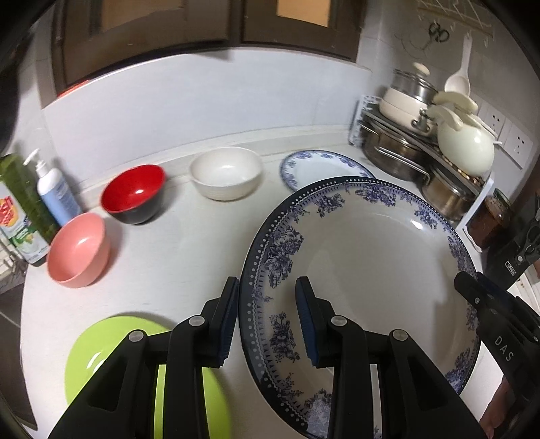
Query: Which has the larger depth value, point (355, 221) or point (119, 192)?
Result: point (119, 192)
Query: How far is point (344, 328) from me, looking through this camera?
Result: 6.9 cm
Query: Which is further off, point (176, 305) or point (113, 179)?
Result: point (113, 179)
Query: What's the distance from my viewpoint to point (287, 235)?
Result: 14.0 cm
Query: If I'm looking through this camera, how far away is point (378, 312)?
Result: 12.5 cm
